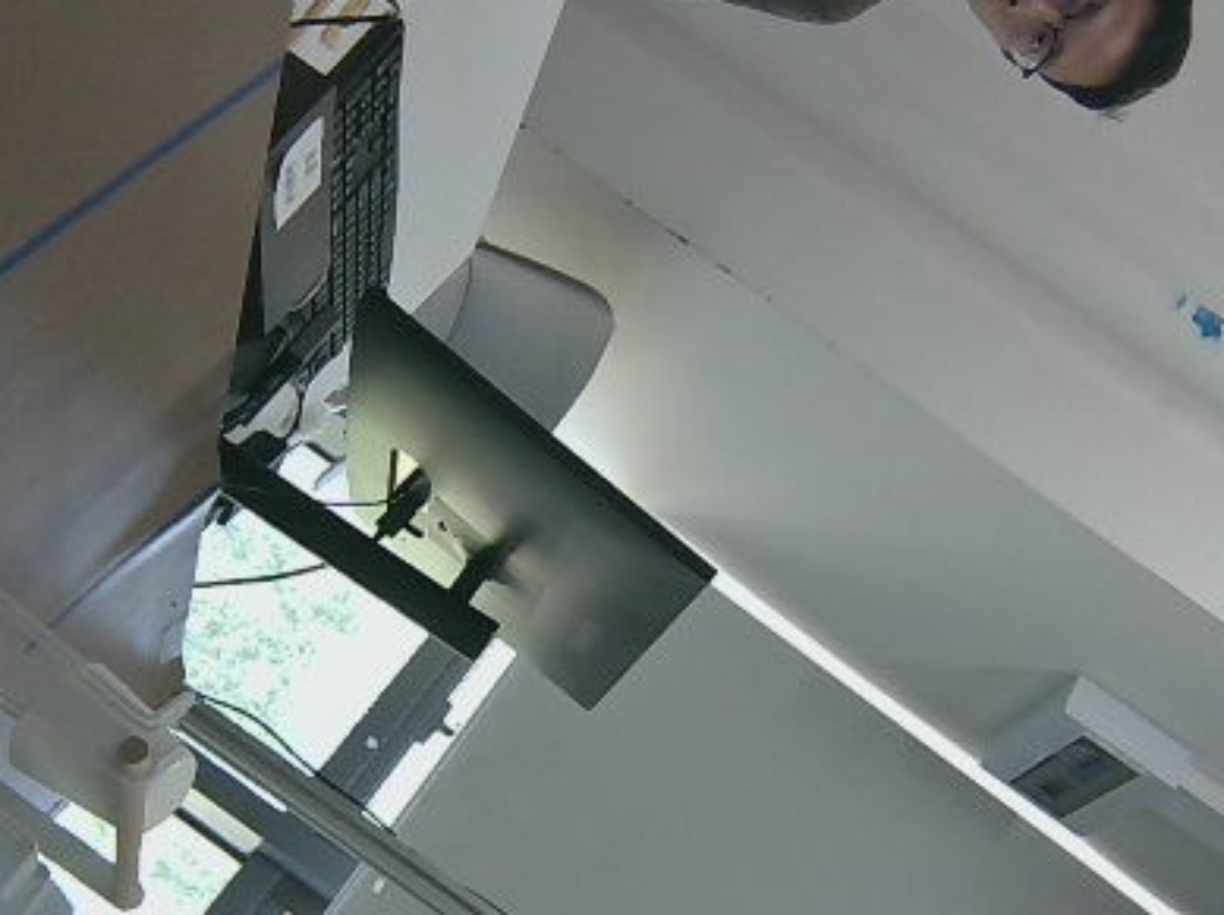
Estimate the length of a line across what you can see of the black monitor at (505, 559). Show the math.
Actual span ≈ 31.0 cm
Edge pixels: (347, 428), (631, 663)
Span in the image = √((631 − 347)² + (663 − 428)²) = 369 px
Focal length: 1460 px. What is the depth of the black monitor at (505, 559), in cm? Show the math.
Depth = focal length × actual span / span in the image = 1460 × 31.0 / 369 = 122.7 cm
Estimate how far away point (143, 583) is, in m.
1.108
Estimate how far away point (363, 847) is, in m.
1.381
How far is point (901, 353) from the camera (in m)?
2.396
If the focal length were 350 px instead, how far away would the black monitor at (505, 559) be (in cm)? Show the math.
Depth = focal length × actual span / span in the image = 350 × 31.0 / 369 = 29.4 cm
